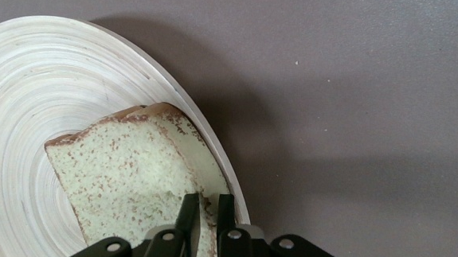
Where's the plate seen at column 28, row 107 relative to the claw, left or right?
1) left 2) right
1
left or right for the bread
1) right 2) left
2
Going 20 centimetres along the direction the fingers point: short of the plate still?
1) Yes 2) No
2
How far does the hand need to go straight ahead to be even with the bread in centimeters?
0.7 centimetres.
